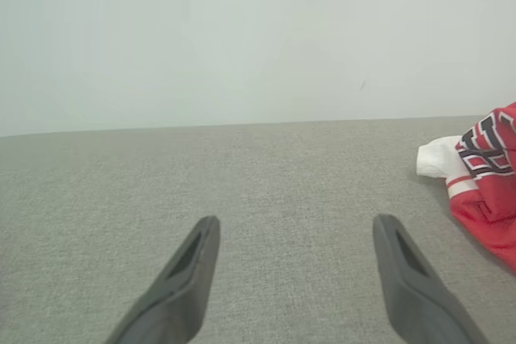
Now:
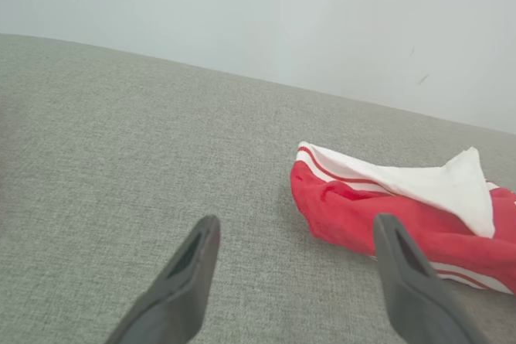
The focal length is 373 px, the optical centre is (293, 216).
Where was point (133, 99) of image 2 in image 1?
[93, 177]
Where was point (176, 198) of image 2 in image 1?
[146, 257]
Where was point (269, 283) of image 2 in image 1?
[238, 310]
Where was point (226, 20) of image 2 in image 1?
[167, 78]
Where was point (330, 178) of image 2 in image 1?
moved
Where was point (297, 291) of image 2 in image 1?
[264, 310]
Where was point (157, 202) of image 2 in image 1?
[131, 264]
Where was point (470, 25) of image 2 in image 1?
[388, 28]
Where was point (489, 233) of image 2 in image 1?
moved
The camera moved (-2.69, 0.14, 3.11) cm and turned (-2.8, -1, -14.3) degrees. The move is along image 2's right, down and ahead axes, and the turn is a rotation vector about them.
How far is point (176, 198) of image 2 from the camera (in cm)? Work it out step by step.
Same point in image 1: (146, 257)
Lens distortion: small
With the camera's turn undone = (146, 257) rotated by (2.8, 1, 14.3) degrees = (150, 202)
Disparity in x = 150 - 176 = -26 px
Pixels from centre = 150 - 293 = -143 px
Depth = (focal length * move right - pixels from centre * move ahead) / disparity = (373 * (-2.69) - (-143) * 3.11) / (-26) = (-1003.37 - (-444.73)) / (-26) = -558.64 / (-26) = 21.5 cm
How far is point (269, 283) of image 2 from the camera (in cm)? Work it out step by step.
Same point in image 1: (238, 310)
Lens distortion: small
With the camera's turn undone = (238, 310) rotated by (2.8, 1, 14.3) degrees = (226, 275)
Disparity in x = 226 - 269 = -43 px
Pixels from centre = 226 - 293 = -67 px
Depth = (focal length * move right - pixels from centre * move ahead) / disparity = (373 * (-2.69) - (-67) * 3.11) / (-43) = (-1003.37 - (-208.37)) / (-43) = -795 / (-43) = 18.5 cm
